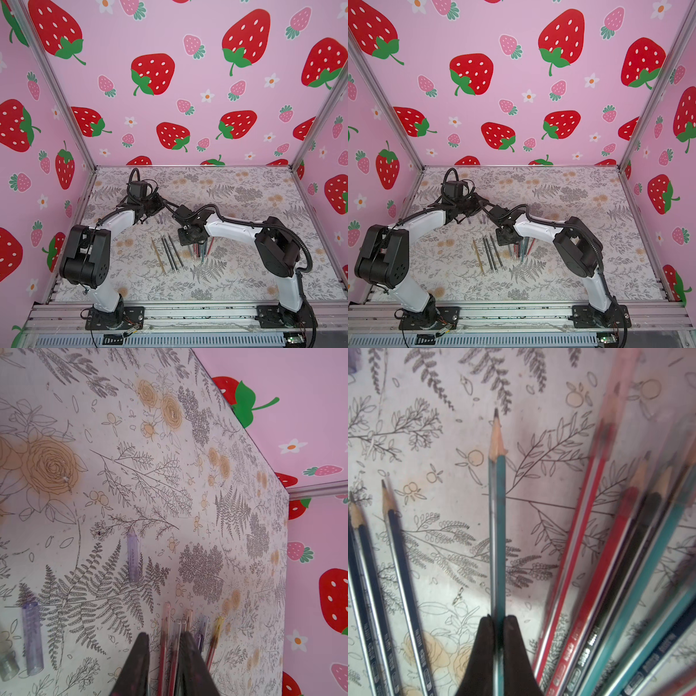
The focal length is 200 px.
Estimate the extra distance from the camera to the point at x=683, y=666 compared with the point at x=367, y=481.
0.8 in
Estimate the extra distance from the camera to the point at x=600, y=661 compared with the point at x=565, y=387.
0.8 in
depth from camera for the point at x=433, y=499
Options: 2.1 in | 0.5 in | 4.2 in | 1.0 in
4.2 in
